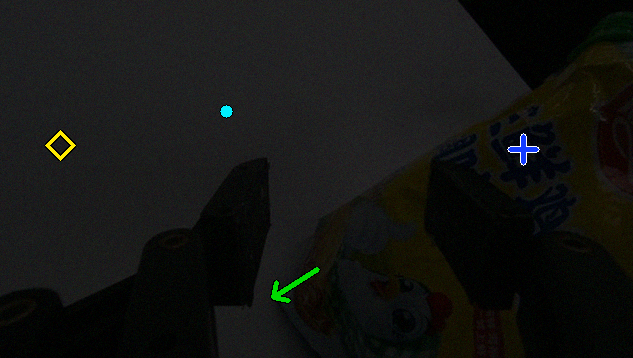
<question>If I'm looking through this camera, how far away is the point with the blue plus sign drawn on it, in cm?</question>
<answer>12.0 centimeters.</answer>
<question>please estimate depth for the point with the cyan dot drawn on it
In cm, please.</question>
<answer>24.2 centimeters.</answer>
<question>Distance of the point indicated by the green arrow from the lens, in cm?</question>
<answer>19.2 centimeters.</answer>
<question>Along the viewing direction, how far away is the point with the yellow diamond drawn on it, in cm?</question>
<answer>17.8 centimeters.</answer>
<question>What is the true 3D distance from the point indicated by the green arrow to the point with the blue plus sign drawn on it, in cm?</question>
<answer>14.9 centimeters.</answer>
